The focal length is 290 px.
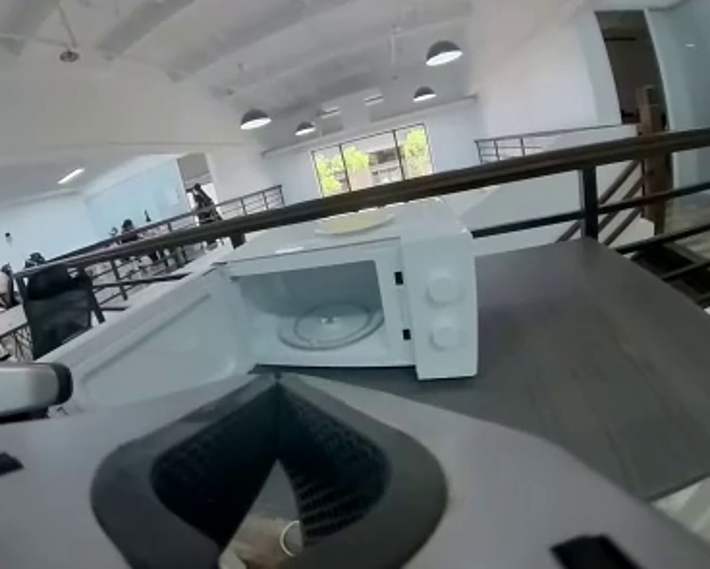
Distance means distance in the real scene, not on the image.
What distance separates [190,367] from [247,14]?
469.1 centimetres

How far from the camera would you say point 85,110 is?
238.1 centimetres

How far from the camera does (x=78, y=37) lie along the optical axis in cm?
172.6

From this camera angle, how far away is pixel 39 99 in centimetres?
172.1

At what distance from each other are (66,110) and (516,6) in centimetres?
629.4

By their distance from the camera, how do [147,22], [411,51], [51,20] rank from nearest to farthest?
[51,20], [147,22], [411,51]

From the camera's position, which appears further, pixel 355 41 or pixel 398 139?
pixel 398 139

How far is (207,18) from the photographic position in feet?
8.588

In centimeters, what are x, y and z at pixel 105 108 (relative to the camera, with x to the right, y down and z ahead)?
(-342.2, -242.7, 265.9)

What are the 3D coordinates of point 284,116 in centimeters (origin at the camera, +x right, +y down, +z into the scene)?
(-146.1, -378.0, 577.9)

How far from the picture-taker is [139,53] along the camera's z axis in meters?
2.677

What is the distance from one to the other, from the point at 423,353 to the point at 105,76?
16.632 ft

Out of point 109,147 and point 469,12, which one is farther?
point 469,12

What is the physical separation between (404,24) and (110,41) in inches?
186.29

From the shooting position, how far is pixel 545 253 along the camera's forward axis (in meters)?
0.887

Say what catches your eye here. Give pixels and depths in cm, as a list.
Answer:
- microwave (361, 305): 71.5 cm

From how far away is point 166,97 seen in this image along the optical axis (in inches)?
145.71

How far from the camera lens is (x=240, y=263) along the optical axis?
511mm
